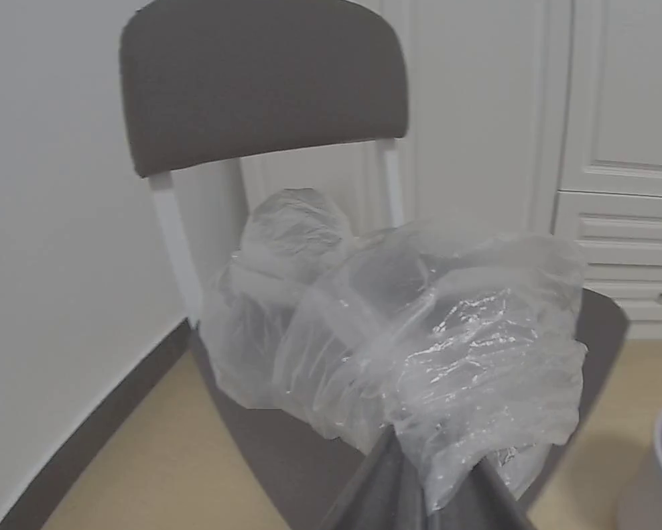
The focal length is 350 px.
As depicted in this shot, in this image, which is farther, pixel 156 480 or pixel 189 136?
pixel 156 480

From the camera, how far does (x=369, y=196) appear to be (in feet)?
2.710

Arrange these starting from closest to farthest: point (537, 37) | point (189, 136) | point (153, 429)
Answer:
point (189, 136) → point (537, 37) → point (153, 429)

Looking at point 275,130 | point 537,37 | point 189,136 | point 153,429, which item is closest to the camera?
point 189,136

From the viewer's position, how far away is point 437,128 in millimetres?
692

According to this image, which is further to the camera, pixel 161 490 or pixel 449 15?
pixel 161 490

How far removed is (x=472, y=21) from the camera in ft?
1.834

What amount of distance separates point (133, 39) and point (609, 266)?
99.2 cm

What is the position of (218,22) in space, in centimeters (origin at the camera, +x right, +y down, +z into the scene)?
(-13.4, -25.3, 32.6)

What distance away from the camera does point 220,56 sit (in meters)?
0.338

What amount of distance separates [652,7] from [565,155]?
15.24 inches

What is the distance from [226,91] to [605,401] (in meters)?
0.950

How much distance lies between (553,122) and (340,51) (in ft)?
1.599

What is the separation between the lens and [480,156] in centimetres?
68.6

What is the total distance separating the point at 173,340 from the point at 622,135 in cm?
127.9

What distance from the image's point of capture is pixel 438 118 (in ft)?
2.238

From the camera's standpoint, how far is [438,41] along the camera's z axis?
1.985 ft

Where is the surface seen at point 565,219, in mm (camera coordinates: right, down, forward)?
(529, -101, 668)

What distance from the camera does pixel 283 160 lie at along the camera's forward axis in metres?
0.867

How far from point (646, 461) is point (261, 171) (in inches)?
39.65

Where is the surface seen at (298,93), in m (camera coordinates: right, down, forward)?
(-0.046, -0.204, 0.396)

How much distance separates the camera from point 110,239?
79.8 centimetres

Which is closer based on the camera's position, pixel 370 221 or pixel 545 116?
pixel 545 116
